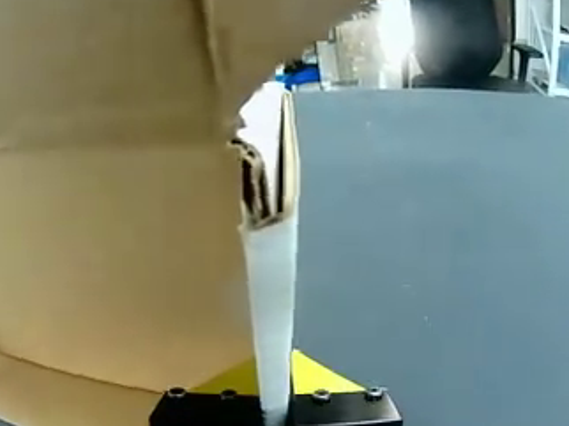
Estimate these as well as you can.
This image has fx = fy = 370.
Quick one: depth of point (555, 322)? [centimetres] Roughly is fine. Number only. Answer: 16
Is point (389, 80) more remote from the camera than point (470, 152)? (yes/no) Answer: yes
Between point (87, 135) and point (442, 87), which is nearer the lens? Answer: point (87, 135)
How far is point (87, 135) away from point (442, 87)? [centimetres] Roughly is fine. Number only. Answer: 166
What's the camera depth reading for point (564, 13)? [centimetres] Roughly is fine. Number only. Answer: 178
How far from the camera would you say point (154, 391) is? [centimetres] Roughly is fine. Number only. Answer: 14
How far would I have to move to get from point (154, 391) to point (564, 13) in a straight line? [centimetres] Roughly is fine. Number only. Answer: 301
